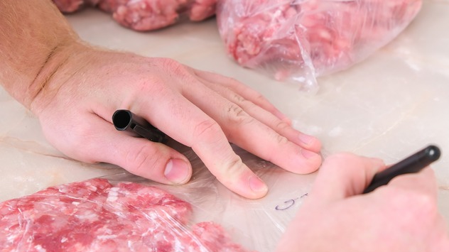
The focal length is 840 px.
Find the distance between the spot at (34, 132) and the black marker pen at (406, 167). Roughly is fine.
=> 34 cm.
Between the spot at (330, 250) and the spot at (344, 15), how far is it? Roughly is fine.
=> 32 cm.
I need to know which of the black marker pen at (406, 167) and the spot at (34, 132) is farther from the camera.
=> The spot at (34, 132).
